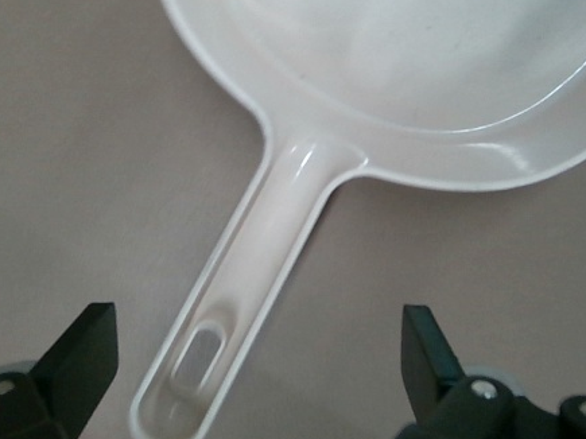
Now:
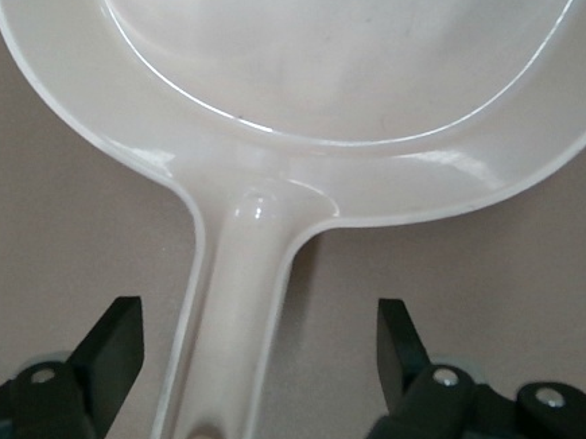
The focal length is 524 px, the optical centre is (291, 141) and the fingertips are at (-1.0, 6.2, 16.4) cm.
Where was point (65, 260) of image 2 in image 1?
[119, 155]
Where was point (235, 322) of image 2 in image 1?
[270, 229]
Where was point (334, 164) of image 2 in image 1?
[373, 132]
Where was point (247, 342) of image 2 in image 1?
[276, 248]
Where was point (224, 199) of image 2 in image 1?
[288, 136]
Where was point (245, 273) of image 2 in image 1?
[284, 194]
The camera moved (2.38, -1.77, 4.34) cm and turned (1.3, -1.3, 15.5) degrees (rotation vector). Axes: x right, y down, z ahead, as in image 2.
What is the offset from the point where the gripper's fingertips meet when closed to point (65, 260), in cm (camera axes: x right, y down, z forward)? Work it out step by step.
In image 1: (119, 155)
Lens distortion: small
Corrected for the turn = (119, 155) rotated by (-1.3, 1.3, -15.5) degrees = (143, 210)
Parallax in x = 143 - 65 = 78 px
Pixels from centre = 143 - 291 = -148 px
Depth = (focal length * move right - pixels from centre * move ahead) / parallax = (524 * 2.38 - (-148) * 4.34) / 78 = (1247.12 - (-642.32)) / 78 = 1889.44 / 78 = 24.2 cm
Right of the camera = (x - centre x) * depth / focal length = (65 - 291) * 24.2 / 524 = -10.4 cm
Down from the camera = (y - centre y) * depth / focal length = (260 - 141) * 24.2 / 524 = 5.5 cm
From the fingertips = (right, down, depth) - fingertips = (-10.4, 5.5, 24.2) - (-1.0, 6.2, 16.4) = (-9.4, -0.7, 7.8) cm
Is that point where the fingertips would close? no
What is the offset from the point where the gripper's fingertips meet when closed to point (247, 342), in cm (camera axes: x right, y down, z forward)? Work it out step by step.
In image 1: (276, 248)
Lens distortion: small
Corrected for the turn = (276, 248) rotated by (-1.3, 1.3, -15.5) degrees = (319, 259)
Parallax in y = 259 - 342 = -83 px
Pixels from centre = 259 - 141 = 118 px
Depth = (focal length * move down - pixels from centre * move ahead) / parallax = (524 * (-1.77) - 118 * 4.34) / (-83) = (-927.48 - 512.12) / (-83) = -1439.6 / (-83) = 17.3 cm
Right of the camera = (x - centre x) * depth / focal length = (247 - 291) * 17.3 / 524 = -1.5 cm
Down from the camera = (y - centre y) * depth / focal length = (342 - 141) * 17.3 / 524 = 6.6 cm
From the fingertips = (right, down, depth) - fingertips = (-1.5, 6.6, 17.3) - (-1.0, 6.2, 16.4) = (-0.5, 0.4, 0.9) cm
Is that point where the fingertips would close? maybe
